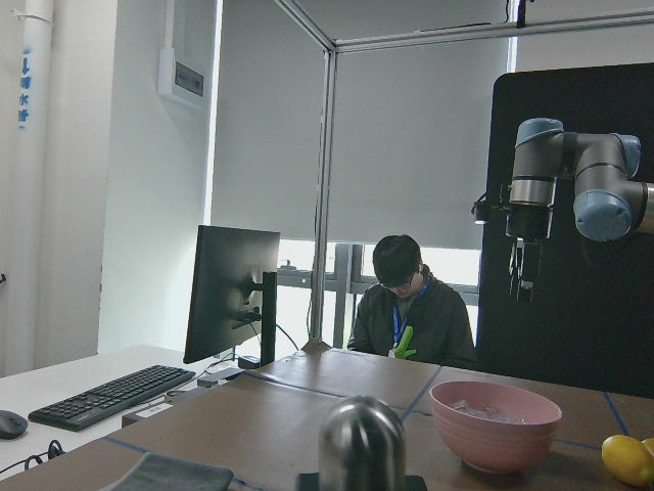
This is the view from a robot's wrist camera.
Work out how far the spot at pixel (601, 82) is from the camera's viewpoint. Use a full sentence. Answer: The camera is separated from the spot at pixel (601, 82) by 6.8 ft.
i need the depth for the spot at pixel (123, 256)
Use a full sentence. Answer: The picture puts the spot at pixel (123, 256) at a depth of 7.8 ft.
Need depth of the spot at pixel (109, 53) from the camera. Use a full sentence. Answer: From the viewpoint of this photo, the spot at pixel (109, 53) is 7.3 ft away.
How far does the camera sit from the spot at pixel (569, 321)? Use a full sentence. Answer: The camera sees the spot at pixel (569, 321) at a depth of 6.8 ft.
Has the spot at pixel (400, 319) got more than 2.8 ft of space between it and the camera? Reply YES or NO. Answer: YES
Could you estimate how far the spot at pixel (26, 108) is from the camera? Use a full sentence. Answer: The spot at pixel (26, 108) has a depth from the camera of 7.4 ft.
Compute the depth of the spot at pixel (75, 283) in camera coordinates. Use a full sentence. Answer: The spot at pixel (75, 283) is at a depth of 7.5 ft.
